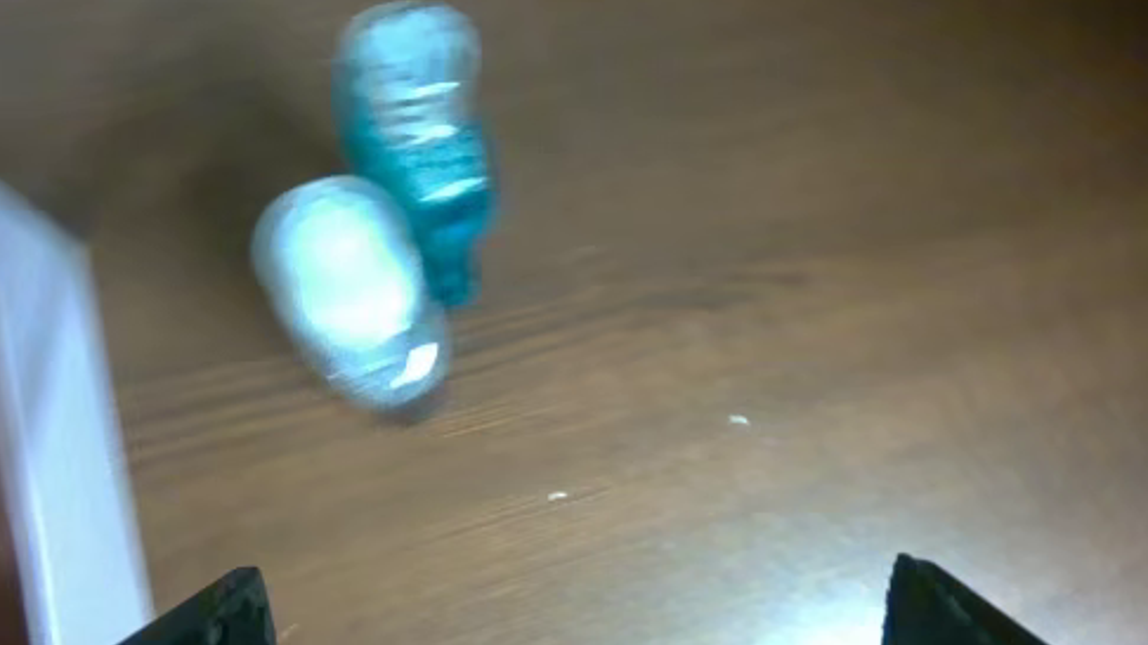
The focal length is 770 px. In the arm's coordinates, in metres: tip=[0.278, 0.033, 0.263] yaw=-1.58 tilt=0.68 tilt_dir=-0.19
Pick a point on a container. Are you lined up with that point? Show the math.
Container: at (50, 452)
Going straight down, the gripper lands at: (467, 541)
Gap right in the image: about -0.154 m
Gap up in the image: about 0.032 m
Image right, in the arm's axes = (cos(yaw), sin(yaw)) = (cos(-1.58), sin(-1.58)) = (-0.009, -1.000)
Image up, in the arm's axes = (-sin(yaw), cos(yaw)) = (1.000, -0.009)
Move = gap right * image right + gap up * image up = -0.154 * (-0.009, -1.000) + 0.032 * (1.000, -0.009) = (0.033, 0.154) m
New position = tip + move = (0.278, 0.033) + (0.033, 0.154) = (0.311, 0.187) m
Distance to move = sqrt(0.033^2 + 0.154^2) = 0.157 m
Lined up (within 0.02 m)? 0.157 >= 0.02, so no
